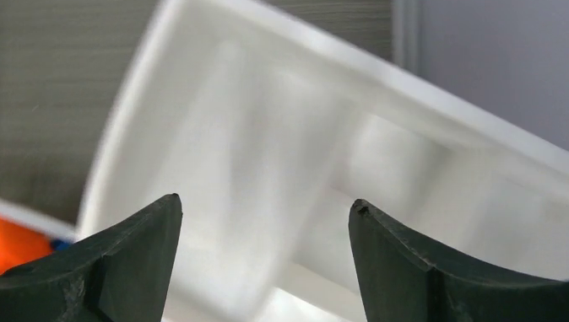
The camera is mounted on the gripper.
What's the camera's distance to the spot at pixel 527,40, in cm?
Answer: Around 41.4 cm
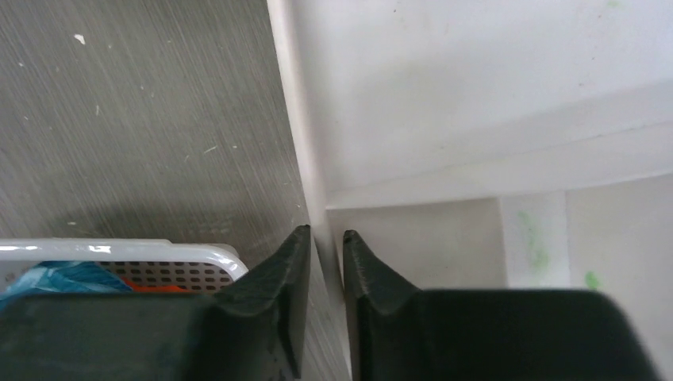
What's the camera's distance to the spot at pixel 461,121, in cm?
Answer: Around 15.6 cm
